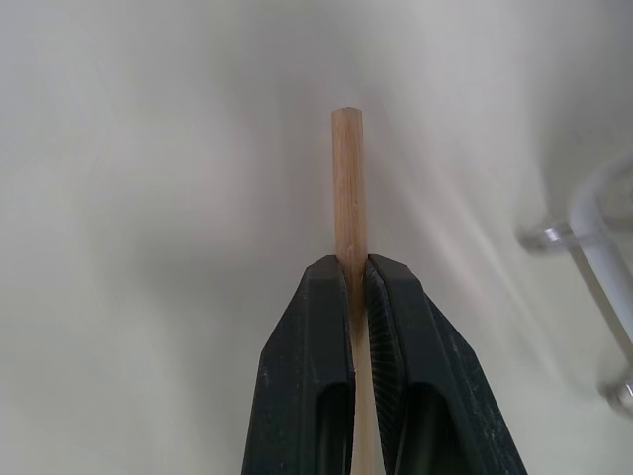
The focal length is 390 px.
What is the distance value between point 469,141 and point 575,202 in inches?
1.44

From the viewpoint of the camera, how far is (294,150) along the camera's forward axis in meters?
0.110

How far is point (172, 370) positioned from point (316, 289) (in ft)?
0.162

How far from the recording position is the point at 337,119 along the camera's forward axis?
0.100 meters

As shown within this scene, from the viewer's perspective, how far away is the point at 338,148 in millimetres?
100

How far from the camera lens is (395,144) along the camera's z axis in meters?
0.118

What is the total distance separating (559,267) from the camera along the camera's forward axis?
4.91 inches

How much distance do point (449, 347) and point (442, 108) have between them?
0.081 m

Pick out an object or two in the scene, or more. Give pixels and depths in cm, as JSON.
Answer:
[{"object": "chopstick", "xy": [347, 203], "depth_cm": 9.8}]

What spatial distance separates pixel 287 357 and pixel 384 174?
0.226 feet

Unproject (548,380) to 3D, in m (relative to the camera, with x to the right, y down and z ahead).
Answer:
(0.073, 0.044, 0.123)

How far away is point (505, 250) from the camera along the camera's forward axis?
0.124 m

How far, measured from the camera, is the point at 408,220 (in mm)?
117

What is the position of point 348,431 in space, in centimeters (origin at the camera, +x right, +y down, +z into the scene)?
(0.5, 3.0, 6.2)

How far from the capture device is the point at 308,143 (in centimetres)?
11.1
